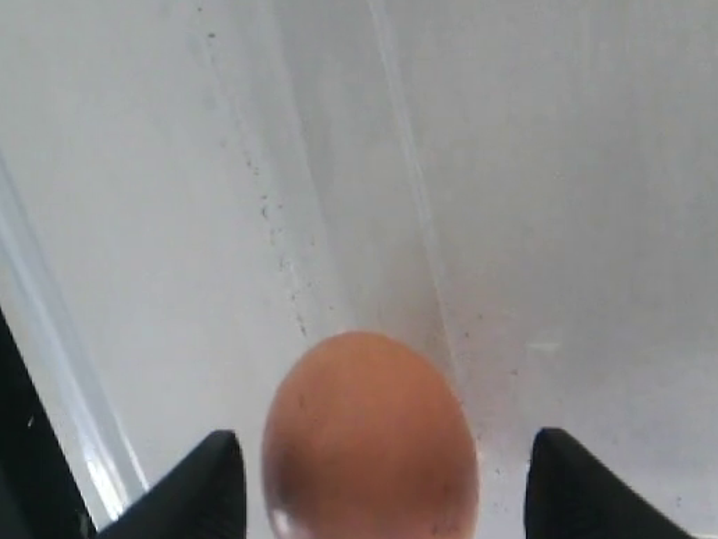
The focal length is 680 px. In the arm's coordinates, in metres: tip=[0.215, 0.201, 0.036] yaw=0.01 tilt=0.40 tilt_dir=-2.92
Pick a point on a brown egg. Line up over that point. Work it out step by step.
Brown egg: pixel (373, 489)
Spot straight below the gripper: (381, 480)
Error right in the image ≈ 0.000 m
Error up in the image ≈ 0.002 m
Image right, in the arm's axes = (cos(yaw), sin(yaw)) = (cos(0.01), sin(0.01)) = (1.000, 0.010)
Image up, in the arm's axes = (-sin(yaw), cos(yaw)) = (-0.010, 1.000)
Move = error right × image right + error up × image up = 0.000 × (1.000, 0.010) + 0.002 × (-0.010, 1.000) = (0.000, 0.002) m
Target = tip + move = (0.215, 0.201) + (0.000, 0.002) = (0.215, 0.203) m
Length of the move = √(0.000² + 0.002²) = 0.002 m
Already lined up (within 0.02 m)? 0.002 < 0.02, so yes
